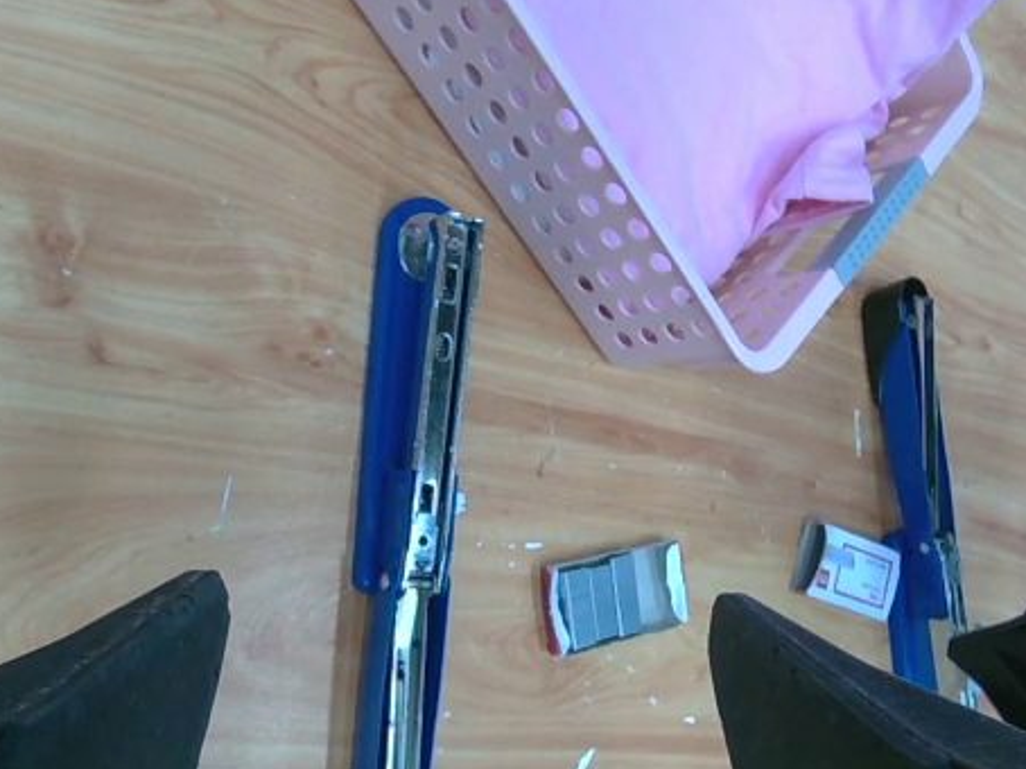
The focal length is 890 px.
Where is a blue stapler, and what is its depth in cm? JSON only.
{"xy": [432, 249], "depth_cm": 32.7}
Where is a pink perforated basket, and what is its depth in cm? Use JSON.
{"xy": [441, 3], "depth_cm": 29.5}
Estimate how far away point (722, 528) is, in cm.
43.3
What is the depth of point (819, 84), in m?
0.376
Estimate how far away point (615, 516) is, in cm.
40.0
